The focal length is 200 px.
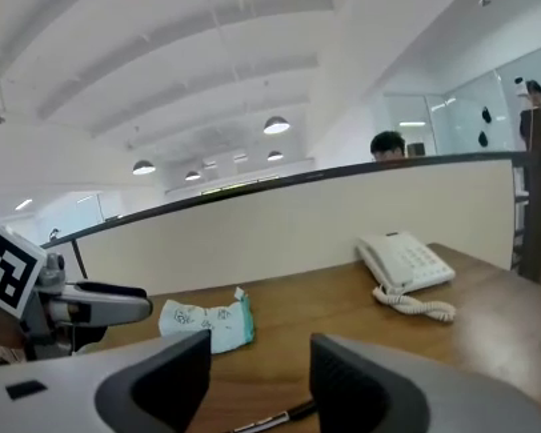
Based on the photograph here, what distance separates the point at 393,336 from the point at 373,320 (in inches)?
2.02

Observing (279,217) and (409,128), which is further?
(409,128)

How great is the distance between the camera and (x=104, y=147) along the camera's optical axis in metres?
3.74

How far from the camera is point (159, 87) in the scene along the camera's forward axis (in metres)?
3.14

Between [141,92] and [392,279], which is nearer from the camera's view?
[392,279]

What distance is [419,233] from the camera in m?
0.56

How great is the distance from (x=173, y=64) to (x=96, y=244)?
3.62m

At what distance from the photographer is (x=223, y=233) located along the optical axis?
56.4 centimetres

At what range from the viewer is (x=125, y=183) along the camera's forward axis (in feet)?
13.87

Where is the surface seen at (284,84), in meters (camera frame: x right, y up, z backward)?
(0.327, 2.874, -3.986)

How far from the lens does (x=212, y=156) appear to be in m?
5.35

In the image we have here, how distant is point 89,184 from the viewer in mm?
3277

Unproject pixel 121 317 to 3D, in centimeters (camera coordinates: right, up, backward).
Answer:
(-15.9, -10.7, -16.7)

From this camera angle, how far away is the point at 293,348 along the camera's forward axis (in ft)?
0.92

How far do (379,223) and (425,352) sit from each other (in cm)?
40.7

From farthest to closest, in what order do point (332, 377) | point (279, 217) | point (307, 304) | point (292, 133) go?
point (292, 133) → point (279, 217) → point (307, 304) → point (332, 377)

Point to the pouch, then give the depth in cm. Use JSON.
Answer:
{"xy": [205, 324], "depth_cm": 32.7}

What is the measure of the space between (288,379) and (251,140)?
18.778 ft
